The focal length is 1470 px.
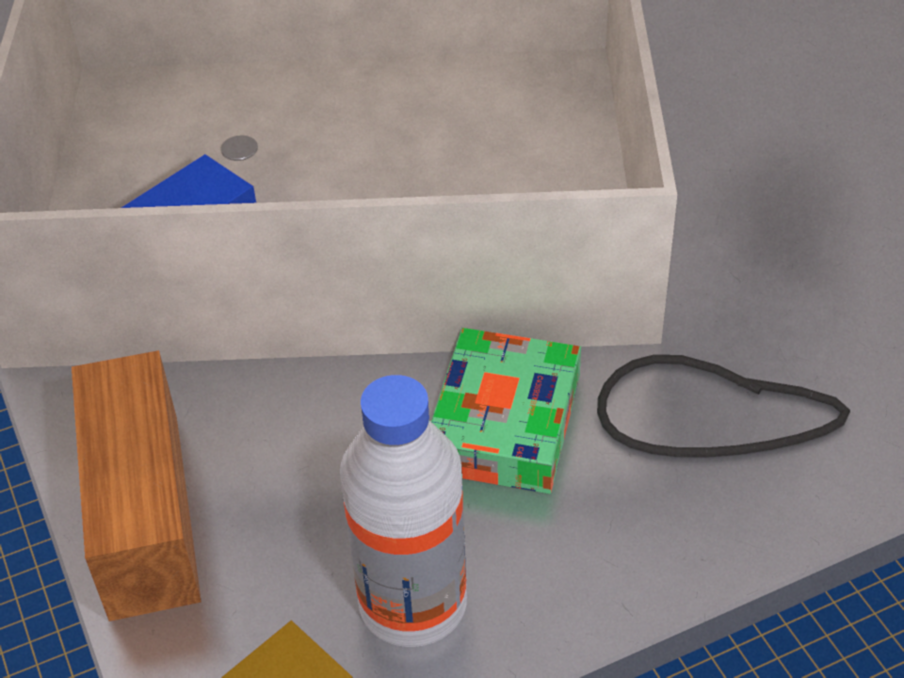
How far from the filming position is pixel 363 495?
0.672m

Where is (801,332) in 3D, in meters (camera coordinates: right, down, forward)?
(0.212, -0.004, 0.891)

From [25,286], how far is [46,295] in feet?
0.041

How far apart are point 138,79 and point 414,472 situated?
20.83 inches

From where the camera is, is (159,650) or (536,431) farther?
(536,431)

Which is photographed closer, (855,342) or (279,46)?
(855,342)

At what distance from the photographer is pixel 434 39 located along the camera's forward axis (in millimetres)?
1076

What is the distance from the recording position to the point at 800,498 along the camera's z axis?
0.808 m

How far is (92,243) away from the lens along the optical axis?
0.817m

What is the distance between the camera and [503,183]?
988 mm

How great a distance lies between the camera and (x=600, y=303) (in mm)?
862

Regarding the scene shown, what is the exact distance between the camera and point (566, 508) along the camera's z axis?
80.8 cm

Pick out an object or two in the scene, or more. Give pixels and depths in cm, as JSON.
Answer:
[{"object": "box", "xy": [508, 407], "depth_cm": 82.2}, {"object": "block", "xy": [133, 487], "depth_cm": 75.4}]

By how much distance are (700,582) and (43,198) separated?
500mm

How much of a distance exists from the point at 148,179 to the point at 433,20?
237mm

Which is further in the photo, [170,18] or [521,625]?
[170,18]

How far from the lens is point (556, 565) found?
783 millimetres

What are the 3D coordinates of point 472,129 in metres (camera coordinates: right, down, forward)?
(0.014, -0.146, 1.027)
